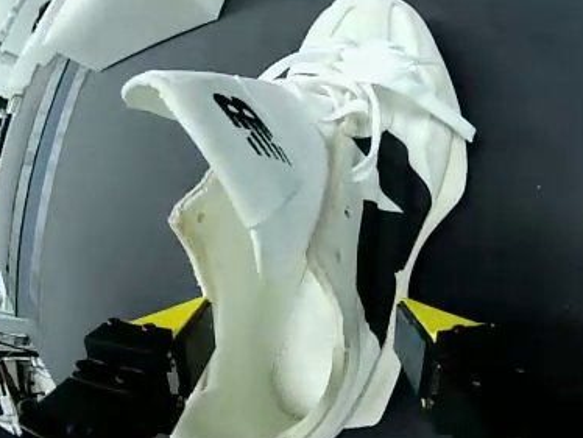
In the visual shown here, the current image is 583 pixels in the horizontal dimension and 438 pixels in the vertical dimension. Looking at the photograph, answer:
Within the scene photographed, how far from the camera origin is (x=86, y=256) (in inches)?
16.62

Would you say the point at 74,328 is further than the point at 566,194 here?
Yes

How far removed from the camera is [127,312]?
1.119 feet

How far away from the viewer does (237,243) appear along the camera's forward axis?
138 mm

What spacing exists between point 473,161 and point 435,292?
0.081 metres

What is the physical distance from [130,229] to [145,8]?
0.271 metres

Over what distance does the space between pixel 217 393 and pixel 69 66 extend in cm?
110.5

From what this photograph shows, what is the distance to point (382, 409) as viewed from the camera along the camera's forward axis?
0.166 m

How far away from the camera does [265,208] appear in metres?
0.079

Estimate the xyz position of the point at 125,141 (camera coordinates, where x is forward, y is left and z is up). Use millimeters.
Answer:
(396, 227, 100)

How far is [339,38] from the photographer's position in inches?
6.10

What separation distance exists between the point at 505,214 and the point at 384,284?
89mm

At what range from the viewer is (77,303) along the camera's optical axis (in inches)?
16.99

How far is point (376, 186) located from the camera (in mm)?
132

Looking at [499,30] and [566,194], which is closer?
[566,194]

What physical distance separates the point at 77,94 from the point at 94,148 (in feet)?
0.918

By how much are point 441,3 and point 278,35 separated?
153 millimetres

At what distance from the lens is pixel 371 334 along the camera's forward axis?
5.16 inches

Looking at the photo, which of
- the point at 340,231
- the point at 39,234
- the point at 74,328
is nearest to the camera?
the point at 340,231

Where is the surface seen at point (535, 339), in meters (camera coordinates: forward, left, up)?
(0.138, -0.135, -0.073)

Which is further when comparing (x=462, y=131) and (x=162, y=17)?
(x=162, y=17)

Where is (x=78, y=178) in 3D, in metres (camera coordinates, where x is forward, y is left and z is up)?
(0.485, 0.374, 0.060)

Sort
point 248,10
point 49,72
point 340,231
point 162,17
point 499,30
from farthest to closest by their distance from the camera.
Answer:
point 49,72 → point 162,17 → point 248,10 → point 499,30 → point 340,231
